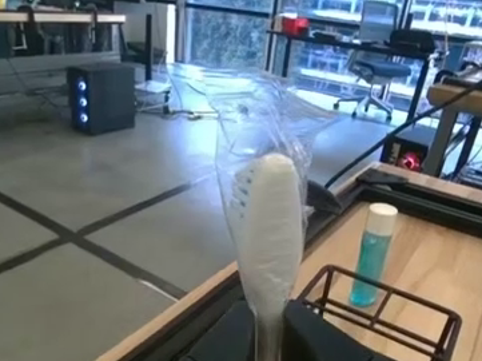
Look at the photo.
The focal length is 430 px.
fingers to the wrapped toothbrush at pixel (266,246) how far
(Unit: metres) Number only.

0.025

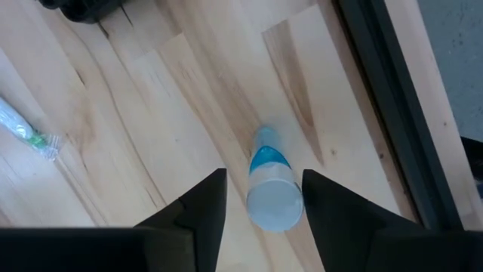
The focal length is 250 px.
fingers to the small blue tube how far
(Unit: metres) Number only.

0.013

